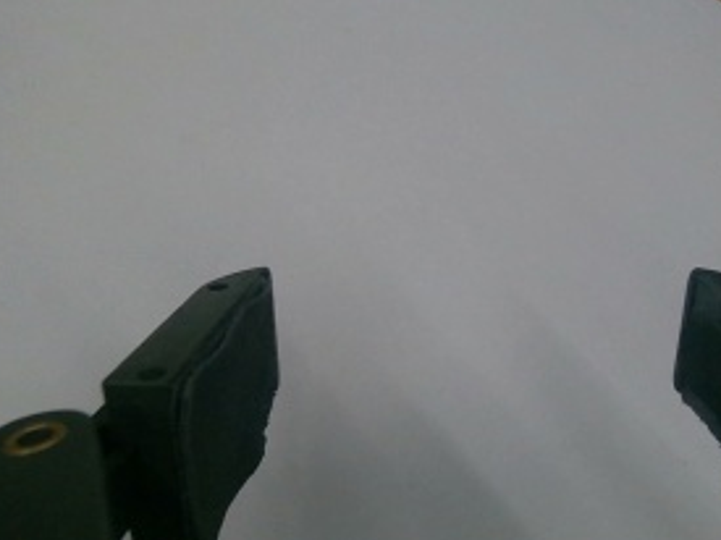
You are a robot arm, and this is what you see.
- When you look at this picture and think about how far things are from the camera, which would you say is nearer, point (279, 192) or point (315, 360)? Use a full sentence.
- In the comparison between point (279, 192) and point (315, 360), the closer to the camera is point (315, 360).
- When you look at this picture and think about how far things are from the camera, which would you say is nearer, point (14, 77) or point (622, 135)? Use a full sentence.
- In the comparison between point (14, 77) and point (622, 135), the closer to the camera is point (14, 77).
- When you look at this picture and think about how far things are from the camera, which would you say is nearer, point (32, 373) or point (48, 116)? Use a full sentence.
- In the comparison between point (32, 373) and point (48, 116), the closer to the camera is point (32, 373).
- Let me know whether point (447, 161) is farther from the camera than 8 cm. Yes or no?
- yes
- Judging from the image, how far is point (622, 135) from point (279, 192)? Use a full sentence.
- As the crow flies, point (622, 135) to point (279, 192) is 14.5 cm.
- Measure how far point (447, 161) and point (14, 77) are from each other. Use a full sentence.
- The distance of point (447, 161) from point (14, 77) is about 12.5 cm.
